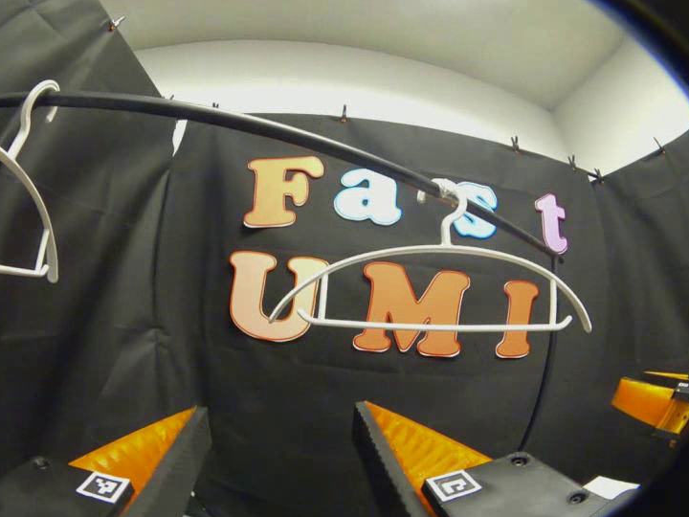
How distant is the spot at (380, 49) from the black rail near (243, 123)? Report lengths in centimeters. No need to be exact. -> 232 centimeters.
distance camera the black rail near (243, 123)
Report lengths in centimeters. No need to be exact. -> 23 centimeters.
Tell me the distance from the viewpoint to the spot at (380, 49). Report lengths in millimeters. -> 1792 millimeters.
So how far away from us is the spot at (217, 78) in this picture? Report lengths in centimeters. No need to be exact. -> 130 centimeters.
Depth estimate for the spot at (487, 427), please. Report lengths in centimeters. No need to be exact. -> 79 centimeters.
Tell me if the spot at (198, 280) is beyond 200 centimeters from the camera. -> No.
